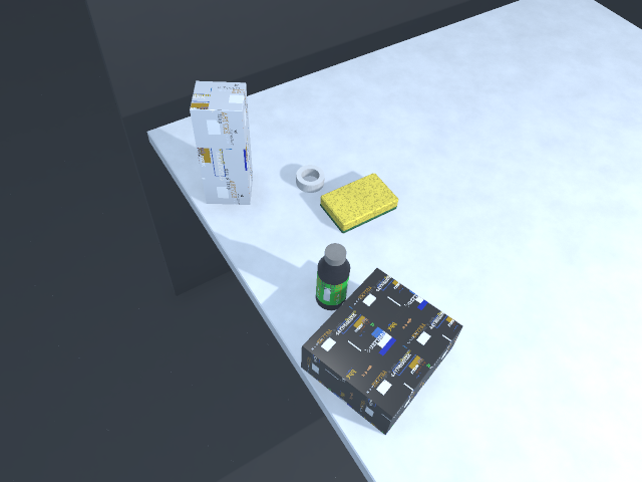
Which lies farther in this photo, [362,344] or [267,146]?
[267,146]

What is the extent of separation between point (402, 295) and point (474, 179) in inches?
13.64

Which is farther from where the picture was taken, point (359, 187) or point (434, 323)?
point (359, 187)

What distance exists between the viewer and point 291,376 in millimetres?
1642

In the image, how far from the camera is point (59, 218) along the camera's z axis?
1956mm

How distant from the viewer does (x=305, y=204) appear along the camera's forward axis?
0.984m

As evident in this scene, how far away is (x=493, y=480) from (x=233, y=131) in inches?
23.46

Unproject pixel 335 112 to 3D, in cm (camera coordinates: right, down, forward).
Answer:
(2.9, -25.6, 113.4)

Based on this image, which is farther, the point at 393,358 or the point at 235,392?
the point at 235,392

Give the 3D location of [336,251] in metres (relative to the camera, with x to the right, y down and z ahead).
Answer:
(0.021, 0.014, 0.778)

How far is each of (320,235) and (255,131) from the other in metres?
0.280

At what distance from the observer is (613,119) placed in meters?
1.158

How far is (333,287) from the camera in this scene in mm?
806

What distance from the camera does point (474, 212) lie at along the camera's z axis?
0.990m

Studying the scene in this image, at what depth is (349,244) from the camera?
36.81 inches

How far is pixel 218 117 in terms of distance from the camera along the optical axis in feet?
2.704

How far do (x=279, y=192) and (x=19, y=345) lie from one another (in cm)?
112.0
